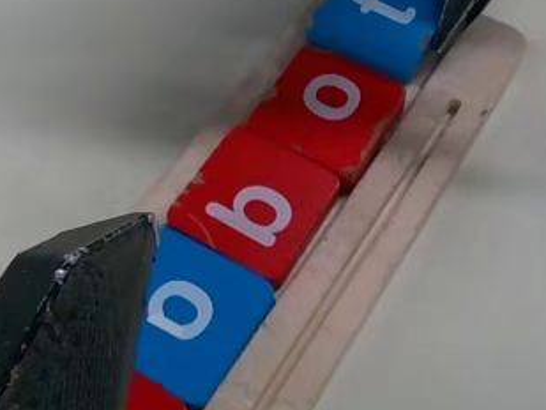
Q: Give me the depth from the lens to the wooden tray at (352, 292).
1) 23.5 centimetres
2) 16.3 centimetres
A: 2) 16.3 centimetres
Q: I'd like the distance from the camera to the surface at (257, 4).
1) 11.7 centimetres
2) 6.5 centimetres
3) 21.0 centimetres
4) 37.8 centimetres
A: 3) 21.0 centimetres
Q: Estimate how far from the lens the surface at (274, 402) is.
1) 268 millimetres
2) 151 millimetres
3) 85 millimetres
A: 2) 151 millimetres
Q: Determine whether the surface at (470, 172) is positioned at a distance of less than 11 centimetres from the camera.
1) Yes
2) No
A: 2) No
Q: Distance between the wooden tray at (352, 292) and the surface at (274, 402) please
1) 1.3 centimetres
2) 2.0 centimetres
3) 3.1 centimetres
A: 3) 3.1 centimetres
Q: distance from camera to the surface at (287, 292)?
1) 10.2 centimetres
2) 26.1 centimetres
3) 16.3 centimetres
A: 3) 16.3 centimetres
